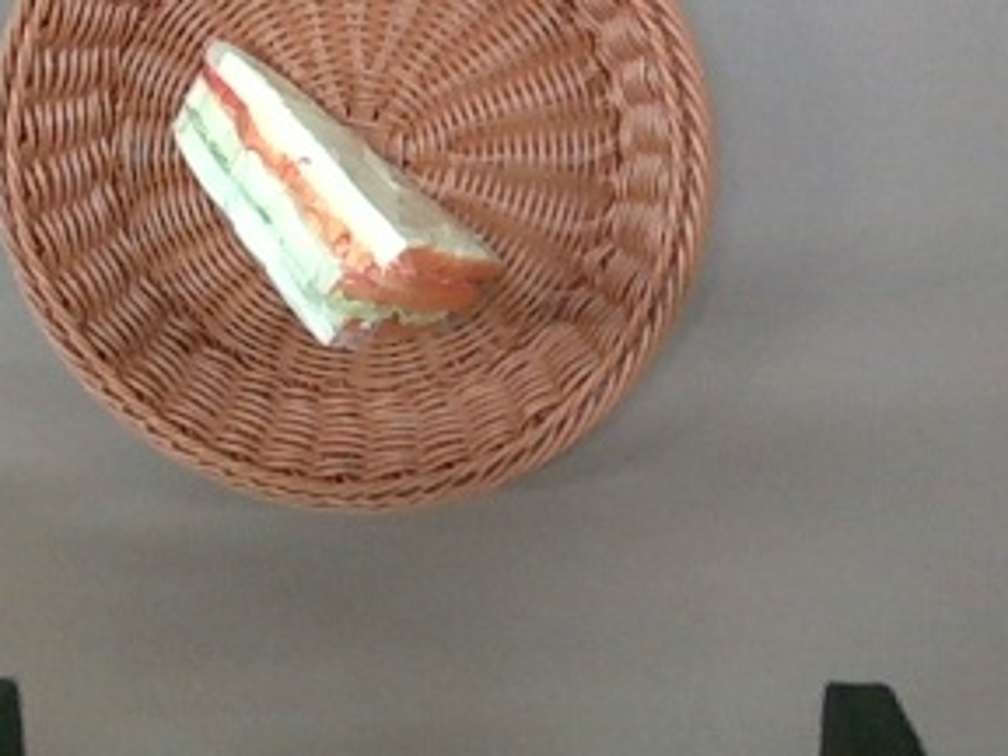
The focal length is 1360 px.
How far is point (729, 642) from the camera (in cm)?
64.2
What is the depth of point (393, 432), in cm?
59.9
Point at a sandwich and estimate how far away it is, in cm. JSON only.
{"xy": [365, 253], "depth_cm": 48.9}
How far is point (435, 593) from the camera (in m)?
0.642
